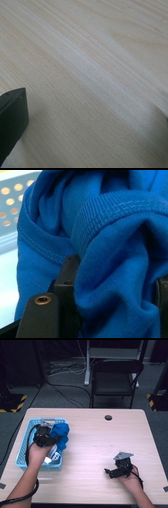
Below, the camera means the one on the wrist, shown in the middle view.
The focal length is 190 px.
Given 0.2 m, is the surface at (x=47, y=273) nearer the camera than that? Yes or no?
Yes

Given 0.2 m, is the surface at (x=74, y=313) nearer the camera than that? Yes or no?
Yes

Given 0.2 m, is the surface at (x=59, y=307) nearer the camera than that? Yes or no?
Yes

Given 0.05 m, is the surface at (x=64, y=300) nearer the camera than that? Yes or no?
No

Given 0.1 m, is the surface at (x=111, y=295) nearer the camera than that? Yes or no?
Yes

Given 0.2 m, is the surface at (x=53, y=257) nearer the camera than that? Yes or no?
Yes

